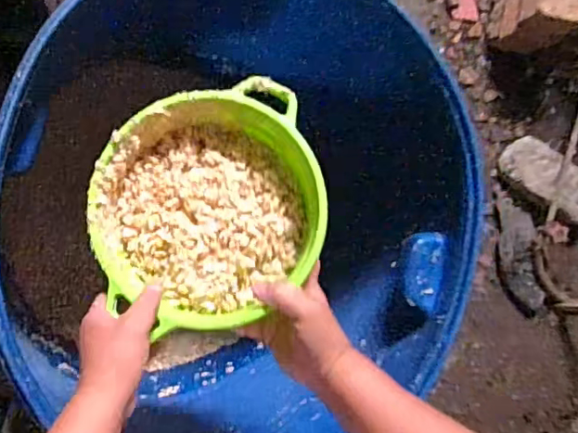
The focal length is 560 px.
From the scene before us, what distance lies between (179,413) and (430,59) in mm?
584

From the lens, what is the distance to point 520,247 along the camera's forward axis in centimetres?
132.2

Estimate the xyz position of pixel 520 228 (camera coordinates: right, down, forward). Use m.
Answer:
(0.481, 0.016, 1.317)

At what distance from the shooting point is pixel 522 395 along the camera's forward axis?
1.338 metres

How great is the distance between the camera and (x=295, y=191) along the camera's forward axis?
550mm

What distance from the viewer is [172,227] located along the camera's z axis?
520 millimetres

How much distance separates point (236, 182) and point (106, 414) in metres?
0.230

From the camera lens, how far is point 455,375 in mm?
1290

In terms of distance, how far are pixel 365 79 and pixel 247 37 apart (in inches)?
6.95

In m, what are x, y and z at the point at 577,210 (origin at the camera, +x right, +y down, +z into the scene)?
(0.594, -0.025, 1.313)

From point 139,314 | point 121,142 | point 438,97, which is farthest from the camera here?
point 438,97

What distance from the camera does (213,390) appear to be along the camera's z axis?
0.898 m

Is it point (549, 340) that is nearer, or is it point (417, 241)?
point (417, 241)

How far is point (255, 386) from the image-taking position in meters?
0.890

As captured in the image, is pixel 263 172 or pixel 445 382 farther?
pixel 445 382

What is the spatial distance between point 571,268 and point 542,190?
187 mm

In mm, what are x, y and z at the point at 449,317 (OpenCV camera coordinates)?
(166, 105, 659)

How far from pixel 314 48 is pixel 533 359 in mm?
926

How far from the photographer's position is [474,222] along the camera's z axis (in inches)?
26.28

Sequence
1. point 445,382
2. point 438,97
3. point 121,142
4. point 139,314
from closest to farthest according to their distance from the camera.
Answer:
point 139,314 → point 121,142 → point 438,97 → point 445,382

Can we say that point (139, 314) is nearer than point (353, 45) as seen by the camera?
Yes

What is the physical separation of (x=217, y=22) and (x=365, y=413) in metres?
0.559

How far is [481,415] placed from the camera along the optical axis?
1294mm
